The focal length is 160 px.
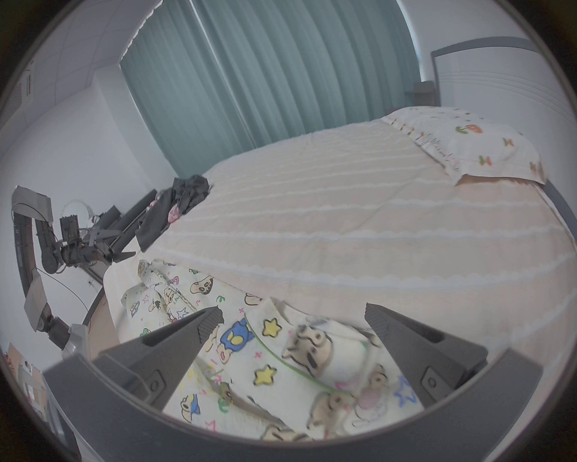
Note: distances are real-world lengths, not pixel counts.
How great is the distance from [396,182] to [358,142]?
1.223 ft

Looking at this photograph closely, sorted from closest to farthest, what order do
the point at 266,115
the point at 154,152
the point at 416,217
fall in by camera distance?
the point at 416,217, the point at 266,115, the point at 154,152

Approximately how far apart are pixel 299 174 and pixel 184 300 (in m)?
0.450

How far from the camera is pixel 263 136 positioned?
1.413 meters

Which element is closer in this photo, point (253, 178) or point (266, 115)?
point (253, 178)

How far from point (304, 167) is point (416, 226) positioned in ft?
1.328

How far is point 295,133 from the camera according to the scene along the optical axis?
1.322 metres

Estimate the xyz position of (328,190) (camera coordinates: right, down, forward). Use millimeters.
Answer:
(94, -97, 355)

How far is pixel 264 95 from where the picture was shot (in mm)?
1121

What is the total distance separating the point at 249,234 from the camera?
330 millimetres

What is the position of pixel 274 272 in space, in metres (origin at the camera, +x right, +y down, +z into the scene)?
(-0.022, 0.062, 0.232)

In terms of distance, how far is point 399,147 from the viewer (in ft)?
1.328

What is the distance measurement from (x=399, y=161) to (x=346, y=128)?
643mm

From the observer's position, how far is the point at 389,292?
154 mm

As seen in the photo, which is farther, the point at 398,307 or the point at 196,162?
the point at 196,162

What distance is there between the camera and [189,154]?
1759mm

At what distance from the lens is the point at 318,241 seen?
0.248 metres

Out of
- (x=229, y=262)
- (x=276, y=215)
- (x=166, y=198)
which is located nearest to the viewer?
(x=229, y=262)

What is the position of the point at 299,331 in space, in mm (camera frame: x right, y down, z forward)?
(11, 103, 143)

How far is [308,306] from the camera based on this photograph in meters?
0.174

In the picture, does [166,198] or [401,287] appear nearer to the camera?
[401,287]

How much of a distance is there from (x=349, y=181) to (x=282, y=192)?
177 mm

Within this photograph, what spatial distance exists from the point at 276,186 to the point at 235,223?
0.175 meters
